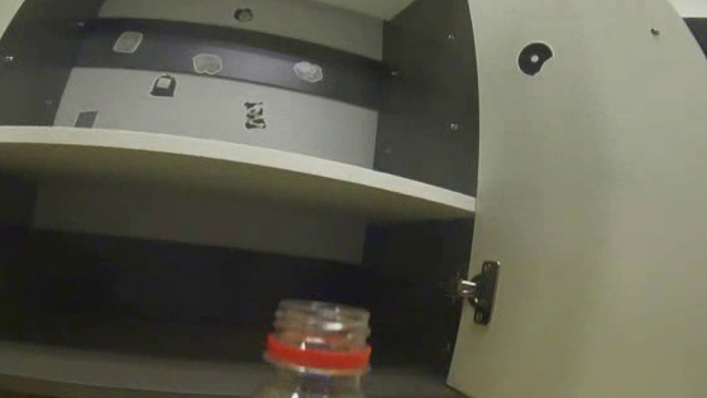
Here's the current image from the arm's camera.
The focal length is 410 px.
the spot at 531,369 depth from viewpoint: 10.6in.
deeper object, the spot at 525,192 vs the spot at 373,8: The spot at 373,8.
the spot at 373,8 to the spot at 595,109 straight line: 20.6in.
